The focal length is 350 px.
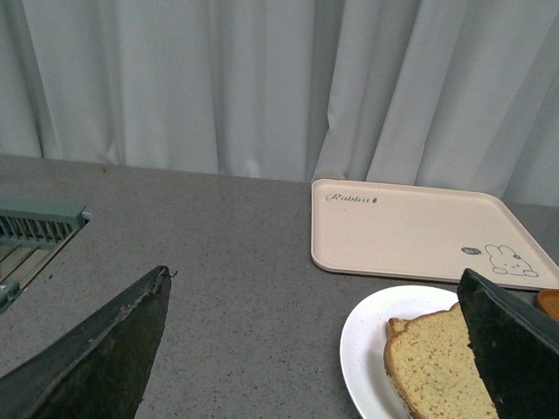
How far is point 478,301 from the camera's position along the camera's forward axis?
8.8 cm

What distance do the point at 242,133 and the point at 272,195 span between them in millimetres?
135

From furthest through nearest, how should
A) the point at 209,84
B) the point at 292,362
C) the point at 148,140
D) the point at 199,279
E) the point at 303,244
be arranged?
the point at 148,140 > the point at 209,84 > the point at 303,244 > the point at 199,279 > the point at 292,362

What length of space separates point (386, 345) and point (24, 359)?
1.223 ft

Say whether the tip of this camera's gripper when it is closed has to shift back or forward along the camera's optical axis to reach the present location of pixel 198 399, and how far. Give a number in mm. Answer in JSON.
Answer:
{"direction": "forward", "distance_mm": 234}

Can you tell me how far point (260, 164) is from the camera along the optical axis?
0.715 meters

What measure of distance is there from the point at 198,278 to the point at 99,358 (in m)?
0.418

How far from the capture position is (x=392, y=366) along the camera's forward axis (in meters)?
0.313

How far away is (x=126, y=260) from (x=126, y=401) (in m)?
0.460

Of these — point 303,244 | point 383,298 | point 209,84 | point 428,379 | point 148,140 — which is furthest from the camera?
point 148,140

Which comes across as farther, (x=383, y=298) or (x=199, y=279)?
(x=199, y=279)

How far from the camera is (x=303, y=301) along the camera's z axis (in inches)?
17.73

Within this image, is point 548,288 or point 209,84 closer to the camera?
point 548,288

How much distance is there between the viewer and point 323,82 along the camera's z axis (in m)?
0.611

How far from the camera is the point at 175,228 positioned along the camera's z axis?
0.570 meters

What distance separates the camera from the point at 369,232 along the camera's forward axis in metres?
0.586

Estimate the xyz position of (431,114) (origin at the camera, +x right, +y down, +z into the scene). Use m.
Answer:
(0.270, -0.177, 0.612)

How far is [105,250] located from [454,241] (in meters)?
0.557

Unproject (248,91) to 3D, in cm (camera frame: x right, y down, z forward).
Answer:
(-5.5, -22.4, 62.9)

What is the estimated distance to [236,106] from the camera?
2.121 feet

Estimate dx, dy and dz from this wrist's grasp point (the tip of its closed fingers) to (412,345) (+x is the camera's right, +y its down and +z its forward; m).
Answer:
(0.116, 0.105, 0.227)

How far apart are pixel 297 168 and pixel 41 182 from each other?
50.0 centimetres

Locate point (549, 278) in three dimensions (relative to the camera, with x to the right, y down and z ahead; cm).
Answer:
(40.6, 9.6, 51.8)

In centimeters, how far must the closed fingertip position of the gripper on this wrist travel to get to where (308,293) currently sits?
37.2

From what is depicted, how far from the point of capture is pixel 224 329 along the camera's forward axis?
0.406 metres

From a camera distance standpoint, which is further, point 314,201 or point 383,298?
point 314,201

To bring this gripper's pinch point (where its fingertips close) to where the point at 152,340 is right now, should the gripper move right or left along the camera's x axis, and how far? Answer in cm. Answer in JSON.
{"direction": "left", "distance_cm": 4.2}
